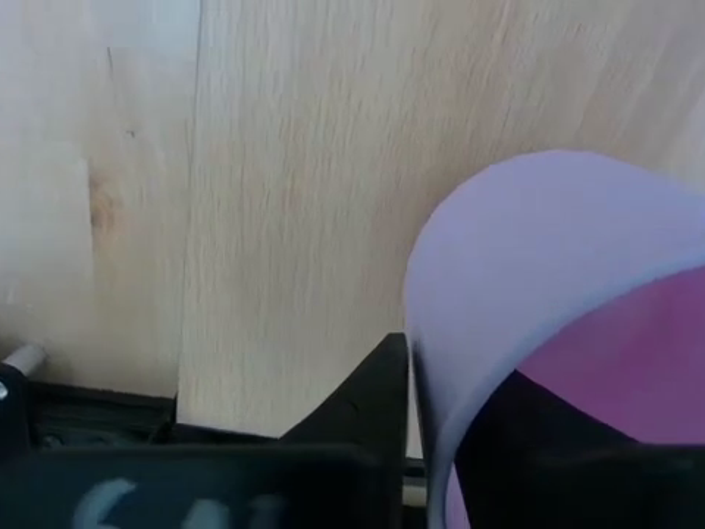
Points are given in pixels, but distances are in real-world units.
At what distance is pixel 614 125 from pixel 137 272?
194mm

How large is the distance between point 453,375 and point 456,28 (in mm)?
103

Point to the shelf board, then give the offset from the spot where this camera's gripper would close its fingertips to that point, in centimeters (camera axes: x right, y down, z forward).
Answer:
(270, 177), offset (-4.1, -4.8, 4.3)

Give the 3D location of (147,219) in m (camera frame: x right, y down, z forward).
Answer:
(-0.085, -0.019, 0.203)

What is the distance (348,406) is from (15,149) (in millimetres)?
191

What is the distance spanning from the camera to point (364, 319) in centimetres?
17.0

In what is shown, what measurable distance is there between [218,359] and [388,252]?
74mm

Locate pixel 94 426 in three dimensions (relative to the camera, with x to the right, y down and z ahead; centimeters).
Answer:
(-11.9, 7.5, 22.4)

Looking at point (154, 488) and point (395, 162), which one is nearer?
point (154, 488)

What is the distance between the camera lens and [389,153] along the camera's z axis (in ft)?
0.485

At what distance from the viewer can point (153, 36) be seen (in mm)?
176

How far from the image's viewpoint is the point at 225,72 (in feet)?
0.464

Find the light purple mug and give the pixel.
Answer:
(592, 265)

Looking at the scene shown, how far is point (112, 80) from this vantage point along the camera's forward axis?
182mm

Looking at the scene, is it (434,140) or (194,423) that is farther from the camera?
(194,423)

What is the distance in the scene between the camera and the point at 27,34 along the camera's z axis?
0.577ft

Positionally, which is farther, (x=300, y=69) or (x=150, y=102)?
(x=150, y=102)

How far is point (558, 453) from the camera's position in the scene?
0.178ft

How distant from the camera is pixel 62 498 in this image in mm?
37
